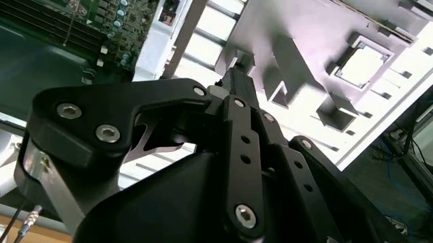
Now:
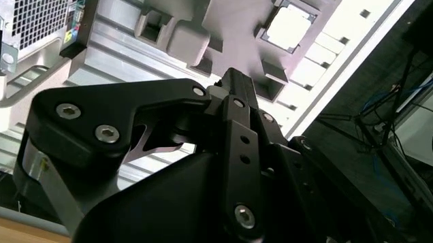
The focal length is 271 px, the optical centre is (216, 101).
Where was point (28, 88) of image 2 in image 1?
hidden
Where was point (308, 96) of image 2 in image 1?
[368, 123]
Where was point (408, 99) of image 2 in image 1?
[429, 109]
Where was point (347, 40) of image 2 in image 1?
[410, 75]
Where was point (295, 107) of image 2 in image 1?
[354, 133]
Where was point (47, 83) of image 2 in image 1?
hidden
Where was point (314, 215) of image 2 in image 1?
on the gripper
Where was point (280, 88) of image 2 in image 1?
[350, 119]
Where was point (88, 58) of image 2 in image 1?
hidden
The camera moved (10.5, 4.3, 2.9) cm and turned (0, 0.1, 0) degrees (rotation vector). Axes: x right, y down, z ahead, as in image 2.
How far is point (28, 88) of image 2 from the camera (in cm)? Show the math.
Match in image 1: hidden, so can't triangulate
Depth by eye ≈ 25.7 cm
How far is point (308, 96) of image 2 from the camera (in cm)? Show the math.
Match in image 1: (368, 123)
Lens distortion: small
Without the rotation = (368, 123) rotated by (0, -0.1, 0) degrees = (367, 123)
Parallax in x = 367 − 308 = 59 px
Pixels from centre = 367 − 216 = 151 px
Depth = (focal length × move right − pixels from centre × move ahead) / parallax = (271 × 10.5 − 151 × 2.9) / 59 = (2845.5 − 437.9) / 59 = 2407.6 / 59 = 40.8 cm
